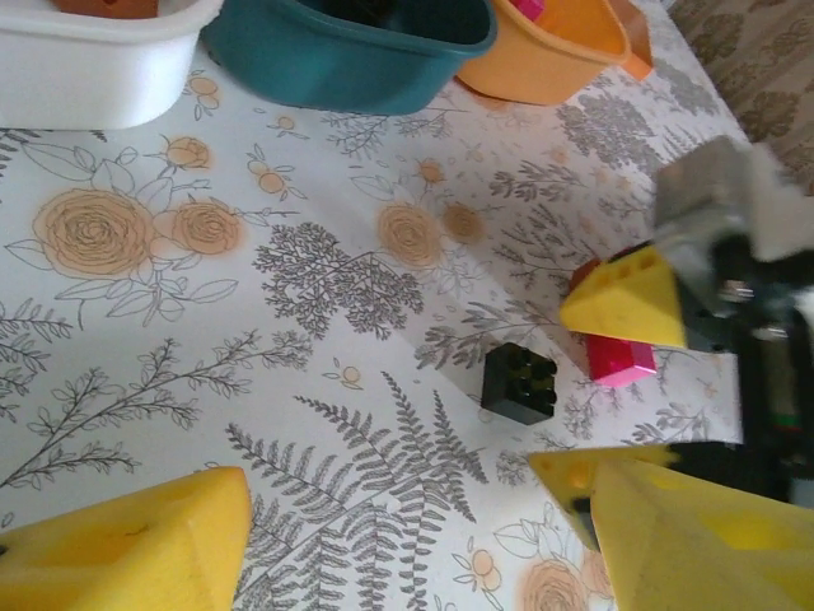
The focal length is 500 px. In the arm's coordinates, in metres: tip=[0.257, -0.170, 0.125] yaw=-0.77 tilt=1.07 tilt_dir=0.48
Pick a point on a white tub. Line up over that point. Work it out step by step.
White tub: at (74, 70)
Spot straight below the gripper: (268, 540)
Offset right in the picture ≈ -0.099 m
Offset up in the picture ≈ 0.135 m
Picture right, in the arm's axes = (cos(yaw), sin(yaw)) = (cos(-0.77), sin(-0.77)) = (0.718, -0.696)
Picture up, in the arm's axes = (-sin(yaw), cos(yaw)) = (0.696, 0.718)
Move = offset right × picture right + offset up × picture up = -0.099 × (0.718, -0.696) + 0.135 × (0.696, 0.718) = (0.023, 0.166) m
Goal = tip + move = (0.257, -0.170) + (0.023, 0.166) = (0.280, -0.004) m
Distance to move = √(0.023² + 0.166²) = 0.168 m
Lined up before moving (within 0.02 m)? 0.168 ≥ 0.02, so no
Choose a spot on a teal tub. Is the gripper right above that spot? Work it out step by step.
Teal tub: at (346, 56)
Spot straight below the gripper: (268, 540)
Offset right in the picture ≈ -0.007 m (as if seen from straight overhead; perspective puts the point's pixel right of the landing spot)
Offset up in the picture ≈ 0.202 m
Picture right, in the arm's axes = (cos(yaw), sin(yaw)) = (cos(-0.77), sin(-0.77)) = (0.718, -0.696)
Picture up, in the arm's axes = (-sin(yaw), cos(yaw)) = (0.696, 0.718)
Move = offset right × picture right + offset up × picture up = -0.007 × (0.718, -0.696) + 0.202 × (0.696, 0.718) = (0.136, 0.150) m
Goal = tip + move = (0.257, -0.170) + (0.136, 0.150) = (0.393, -0.020) m
Distance to move = √(0.136² + 0.150²) = 0.202 m
Lined up (within 0.02 m)? 0.202 ≥ 0.02, so no
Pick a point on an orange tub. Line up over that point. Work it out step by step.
Orange tub: at (541, 60)
Spot straight below the gripper: (268, 540)
Offset right in the picture ≈ 0.126 m
Offset up in the picture ≈ 0.292 m
Picture right, in the arm's axes = (cos(yaw), sin(yaw)) = (cos(-0.77), sin(-0.77)) = (0.718, -0.696)
Picture up, in the arm's axes = (-sin(yaw), cos(yaw)) = (0.696, 0.718)
Move = offset right × picture right + offset up × picture up = 0.126 × (0.718, -0.696) + 0.292 × (0.696, 0.718) = (0.294, 0.122) m
Goal = tip + move = (0.257, -0.170) + (0.294, 0.122) = (0.551, -0.048) m
Distance to move = √(0.294² + 0.122²) = 0.318 m
Lined up before moving (within 0.02 m)? 0.318 ≥ 0.02, so no
